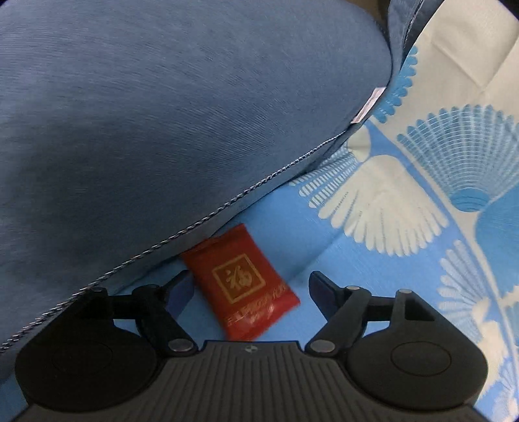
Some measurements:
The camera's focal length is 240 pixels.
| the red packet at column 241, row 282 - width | 5 centimetres |
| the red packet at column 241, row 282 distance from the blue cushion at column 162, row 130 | 12 centimetres |
